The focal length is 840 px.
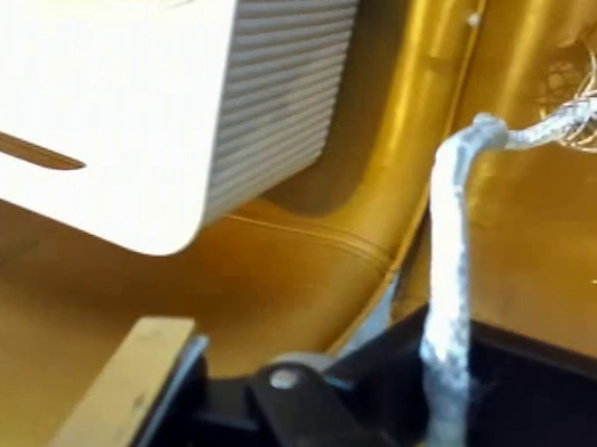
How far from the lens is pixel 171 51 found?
1.655 ft

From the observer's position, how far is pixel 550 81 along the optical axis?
43.2 cm

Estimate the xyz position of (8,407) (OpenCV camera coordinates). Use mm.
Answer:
(-119, 76, 341)

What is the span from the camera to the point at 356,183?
1.545 feet

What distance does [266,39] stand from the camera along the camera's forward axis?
346 millimetres

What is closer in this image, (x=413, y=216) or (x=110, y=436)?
(x=110, y=436)

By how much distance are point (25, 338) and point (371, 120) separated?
0.702 ft

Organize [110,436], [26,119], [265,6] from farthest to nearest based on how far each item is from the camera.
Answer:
[26,119], [265,6], [110,436]

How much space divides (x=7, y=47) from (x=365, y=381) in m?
0.49

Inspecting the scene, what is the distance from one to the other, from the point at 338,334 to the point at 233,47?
0.16 meters

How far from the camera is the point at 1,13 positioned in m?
0.55

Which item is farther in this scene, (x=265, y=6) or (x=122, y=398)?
(x=265, y=6)

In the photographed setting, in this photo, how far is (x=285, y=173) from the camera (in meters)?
0.43

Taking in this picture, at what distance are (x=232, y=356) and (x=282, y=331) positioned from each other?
31mm

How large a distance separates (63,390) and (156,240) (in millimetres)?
77

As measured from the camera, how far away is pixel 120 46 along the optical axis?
20.37 inches

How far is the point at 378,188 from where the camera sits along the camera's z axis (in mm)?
466

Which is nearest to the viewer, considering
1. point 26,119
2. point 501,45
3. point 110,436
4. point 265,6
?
point 110,436

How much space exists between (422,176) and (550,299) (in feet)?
0.31

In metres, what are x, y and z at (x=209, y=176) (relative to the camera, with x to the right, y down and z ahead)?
(-0.036, -0.019, 0.335)

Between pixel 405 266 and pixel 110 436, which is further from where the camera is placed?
pixel 405 266

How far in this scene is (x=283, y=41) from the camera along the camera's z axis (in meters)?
0.36

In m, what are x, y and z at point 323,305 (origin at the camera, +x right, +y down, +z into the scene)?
(0.013, 0.042, 0.427)
